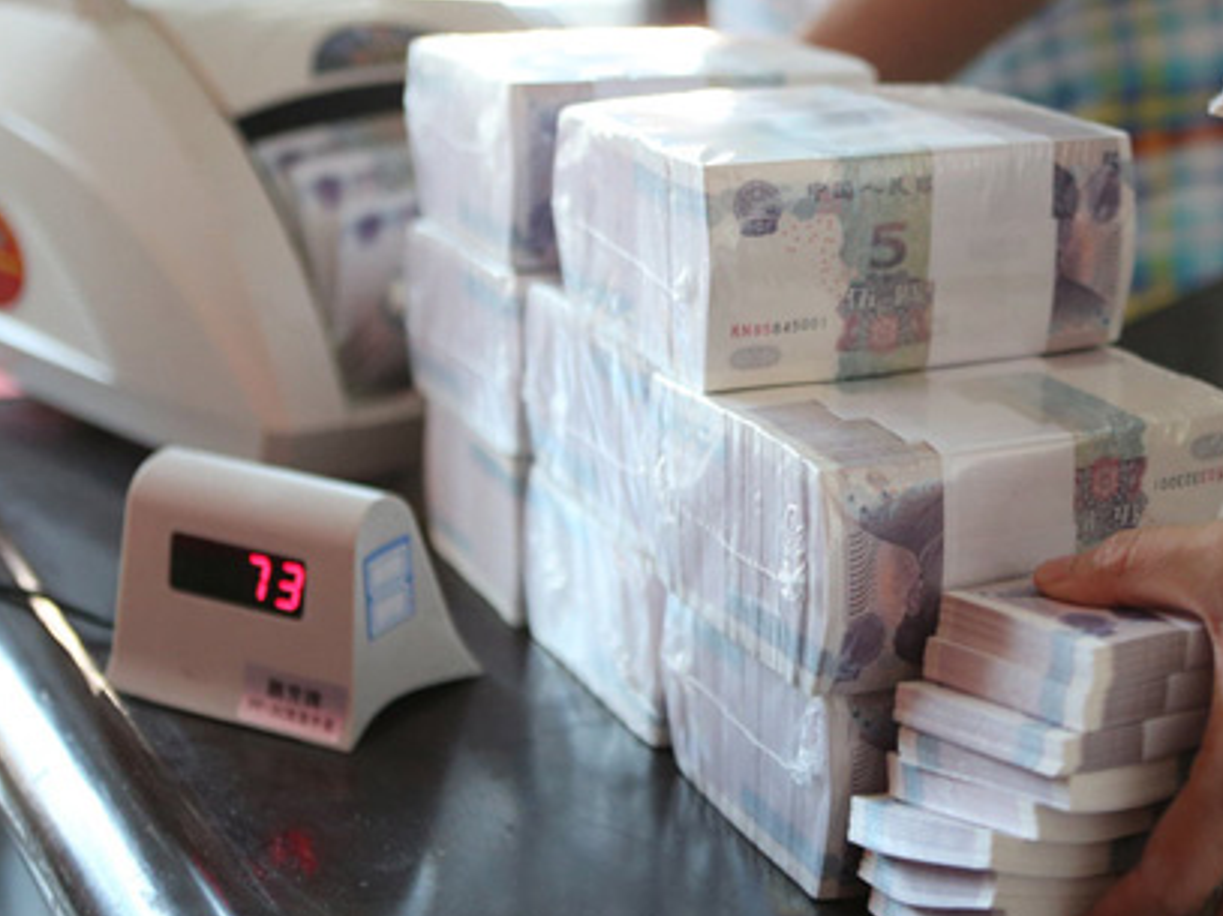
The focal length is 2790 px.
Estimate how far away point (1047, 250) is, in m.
0.781
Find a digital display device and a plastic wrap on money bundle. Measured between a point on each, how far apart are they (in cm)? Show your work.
Digital display device: at (274, 599), depth ≈ 81.4 cm
Plastic wrap on money bundle: at (842, 232), depth ≈ 75.0 cm
Difference in the image plane ≈ 19.5 cm
Depth difference = 81.4 - 75.0 = 6.4 cm
Total distance = √(difference in the image plane² + depth difference²) = √(19.5² + 6.4²) = 20.5 cm
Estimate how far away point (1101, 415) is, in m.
0.741
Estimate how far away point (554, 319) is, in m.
0.829
